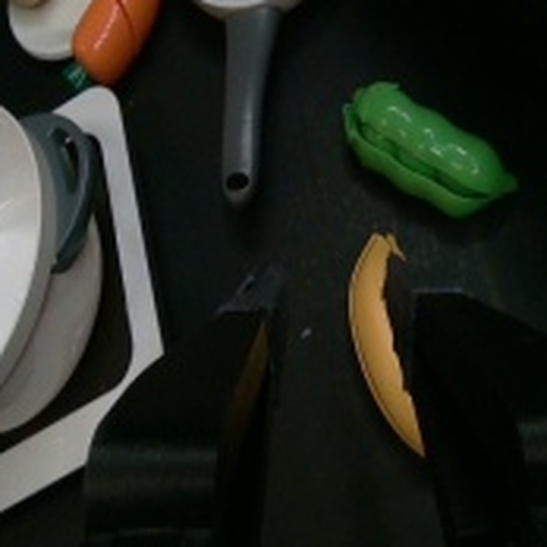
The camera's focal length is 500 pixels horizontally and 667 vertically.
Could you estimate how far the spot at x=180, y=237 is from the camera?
28.8 cm
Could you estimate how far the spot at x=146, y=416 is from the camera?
6.8 cm
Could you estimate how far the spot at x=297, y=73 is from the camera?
28.8 cm
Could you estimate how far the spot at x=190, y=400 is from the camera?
7.1 cm
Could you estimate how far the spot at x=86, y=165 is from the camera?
24.1 cm
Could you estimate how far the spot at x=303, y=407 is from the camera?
24.8 cm
